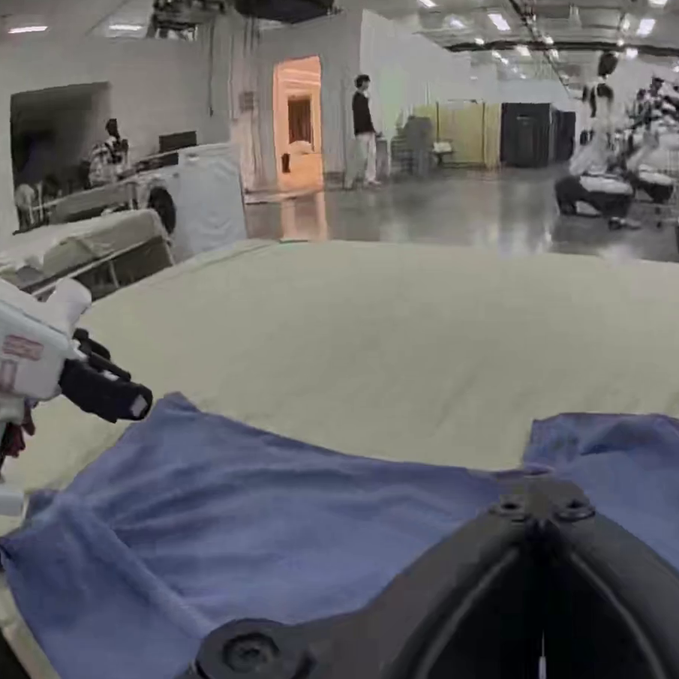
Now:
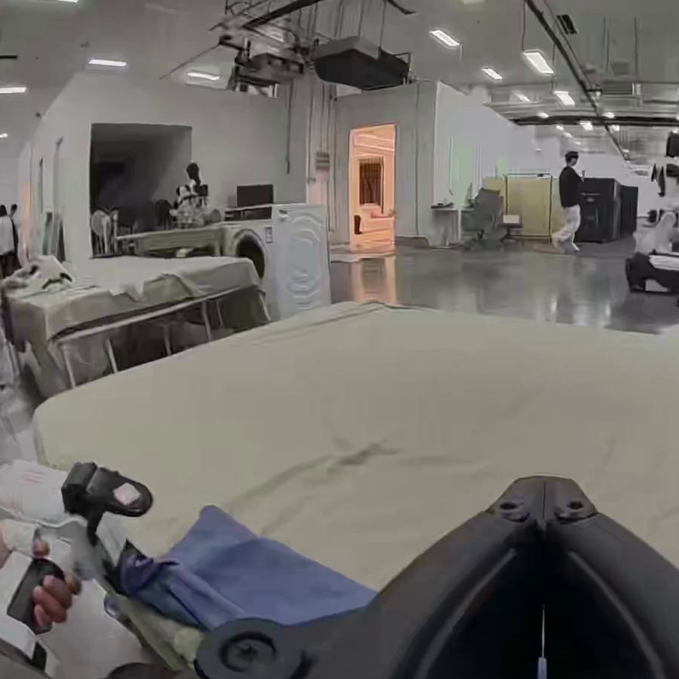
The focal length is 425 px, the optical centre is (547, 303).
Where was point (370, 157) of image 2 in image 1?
[297, 94]
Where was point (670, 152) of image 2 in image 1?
[602, 71]
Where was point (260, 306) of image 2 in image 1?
[167, 257]
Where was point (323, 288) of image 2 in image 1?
[238, 231]
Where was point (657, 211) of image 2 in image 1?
[587, 132]
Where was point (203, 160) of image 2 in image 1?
[123, 115]
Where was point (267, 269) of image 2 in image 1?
[178, 218]
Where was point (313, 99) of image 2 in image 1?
[235, 37]
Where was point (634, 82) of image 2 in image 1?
[572, 6]
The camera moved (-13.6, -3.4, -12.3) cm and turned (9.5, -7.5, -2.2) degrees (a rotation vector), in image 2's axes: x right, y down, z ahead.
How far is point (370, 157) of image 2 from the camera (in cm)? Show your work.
Match in image 1: (297, 94)
Lens distortion: too large to triangulate
Depth ≈ 754.2 cm
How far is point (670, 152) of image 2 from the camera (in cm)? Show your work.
Match in image 1: (602, 71)
Lens distortion: too large to triangulate
Depth ≈ 377.6 cm
